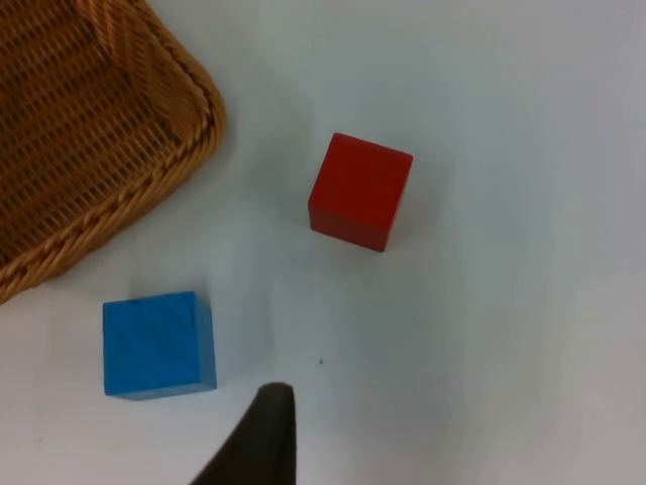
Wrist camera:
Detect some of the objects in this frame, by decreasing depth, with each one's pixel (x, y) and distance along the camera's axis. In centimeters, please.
- brown wicker basket: [104, 113], 40.9 cm
- red cube: [358, 187], 35.3 cm
- blue cube: [162, 346], 32.6 cm

